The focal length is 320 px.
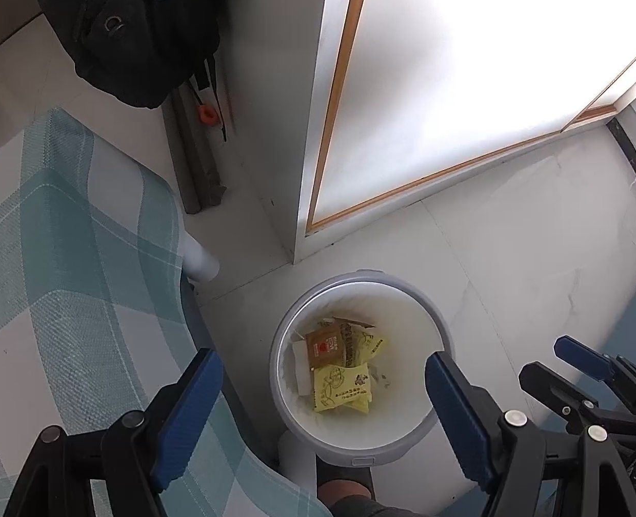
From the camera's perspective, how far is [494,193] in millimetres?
718

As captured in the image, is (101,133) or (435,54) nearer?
(435,54)

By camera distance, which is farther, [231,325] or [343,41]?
[231,325]

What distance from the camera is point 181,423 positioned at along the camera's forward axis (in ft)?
0.246

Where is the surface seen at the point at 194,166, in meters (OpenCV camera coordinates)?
(-0.267, -0.201, 0.631)

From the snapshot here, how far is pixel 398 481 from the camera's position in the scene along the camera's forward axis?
0.488 metres

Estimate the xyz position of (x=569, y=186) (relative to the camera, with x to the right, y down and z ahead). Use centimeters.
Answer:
(84.6, -25.9, 80.1)

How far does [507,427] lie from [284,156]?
0.355 meters

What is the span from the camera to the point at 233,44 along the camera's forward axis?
31.2 cm

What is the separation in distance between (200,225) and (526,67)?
64.5 centimetres

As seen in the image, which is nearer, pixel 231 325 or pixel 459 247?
pixel 231 325

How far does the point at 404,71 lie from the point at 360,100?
0.183 ft

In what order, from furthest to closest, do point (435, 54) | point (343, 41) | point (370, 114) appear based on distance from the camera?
point (370, 114)
point (435, 54)
point (343, 41)

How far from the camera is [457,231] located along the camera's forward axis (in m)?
0.657

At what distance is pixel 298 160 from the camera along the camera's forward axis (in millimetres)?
330

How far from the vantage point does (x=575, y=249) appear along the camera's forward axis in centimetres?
71.4

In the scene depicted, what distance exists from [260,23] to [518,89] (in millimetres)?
423

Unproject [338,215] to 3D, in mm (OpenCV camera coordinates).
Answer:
(32, -68, 500)

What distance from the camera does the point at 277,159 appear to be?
1.297 ft

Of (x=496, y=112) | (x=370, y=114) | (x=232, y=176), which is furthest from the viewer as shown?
(x=232, y=176)

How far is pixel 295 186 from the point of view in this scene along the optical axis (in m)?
0.380

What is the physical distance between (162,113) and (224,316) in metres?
0.562

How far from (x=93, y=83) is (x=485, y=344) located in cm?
80.7
